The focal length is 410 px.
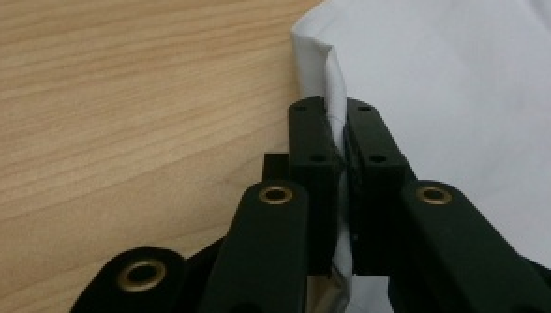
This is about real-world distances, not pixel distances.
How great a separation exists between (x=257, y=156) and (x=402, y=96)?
5.3 cm

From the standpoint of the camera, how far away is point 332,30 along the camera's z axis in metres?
0.15

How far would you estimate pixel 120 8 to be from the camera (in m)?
0.15

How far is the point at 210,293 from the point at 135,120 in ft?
0.29

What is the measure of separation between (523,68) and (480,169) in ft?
0.16

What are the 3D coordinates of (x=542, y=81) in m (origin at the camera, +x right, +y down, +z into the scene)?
(0.096, -0.027, 0.139)

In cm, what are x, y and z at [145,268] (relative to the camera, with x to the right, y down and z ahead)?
(-2.0, 1.7, 6.4)

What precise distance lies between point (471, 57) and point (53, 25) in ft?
0.50

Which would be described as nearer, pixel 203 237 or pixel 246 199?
pixel 246 199

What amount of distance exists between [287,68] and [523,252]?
0.09 m

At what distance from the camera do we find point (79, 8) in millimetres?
153

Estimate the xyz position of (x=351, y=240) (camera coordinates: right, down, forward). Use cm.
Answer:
(1.6, 1.8, 8.7)

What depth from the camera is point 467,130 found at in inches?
5.09

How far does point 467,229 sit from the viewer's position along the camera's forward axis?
0.07m

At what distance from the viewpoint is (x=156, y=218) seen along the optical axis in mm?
116

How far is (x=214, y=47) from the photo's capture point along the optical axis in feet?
0.47

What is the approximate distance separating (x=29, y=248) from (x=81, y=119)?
41 millimetres

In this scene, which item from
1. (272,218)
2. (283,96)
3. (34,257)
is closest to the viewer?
(272,218)

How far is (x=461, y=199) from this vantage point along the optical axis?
74 millimetres

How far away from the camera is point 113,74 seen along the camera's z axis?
0.454 feet

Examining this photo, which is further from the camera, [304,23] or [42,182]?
[304,23]

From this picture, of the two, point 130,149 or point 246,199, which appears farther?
point 130,149

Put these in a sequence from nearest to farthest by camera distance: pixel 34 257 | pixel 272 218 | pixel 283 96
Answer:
pixel 272 218
pixel 34 257
pixel 283 96
